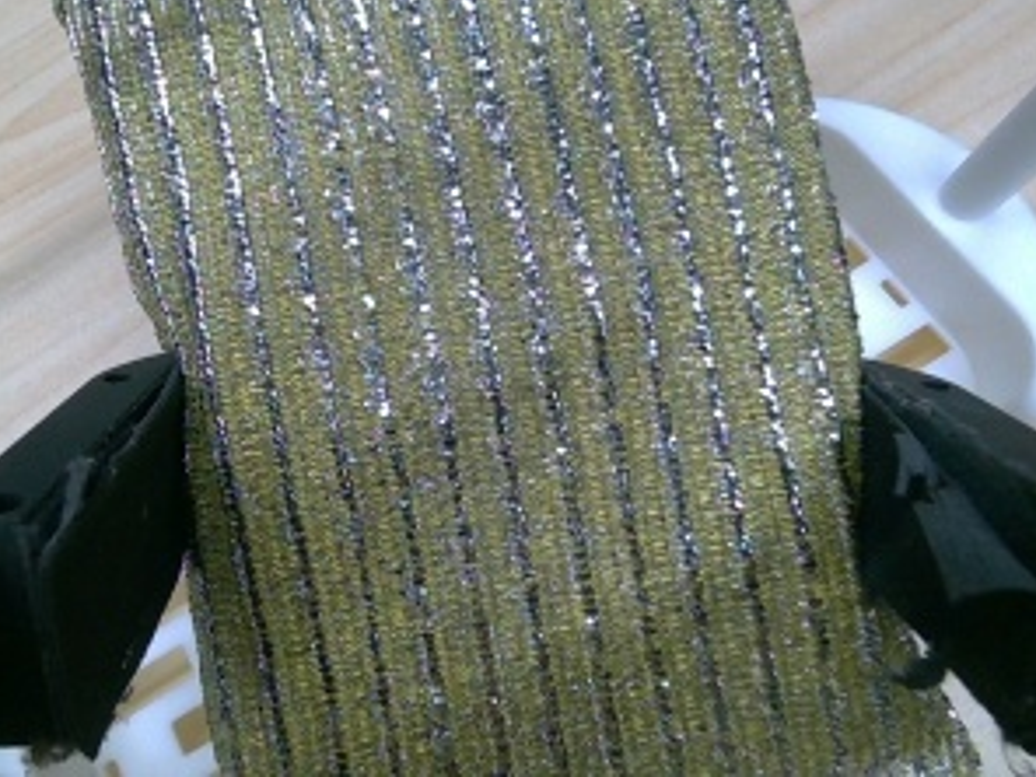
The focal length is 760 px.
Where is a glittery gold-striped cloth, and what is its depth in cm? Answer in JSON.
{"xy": [460, 141], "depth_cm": 8.9}
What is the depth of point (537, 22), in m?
0.09
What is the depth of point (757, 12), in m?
0.09
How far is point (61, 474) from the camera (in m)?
0.07
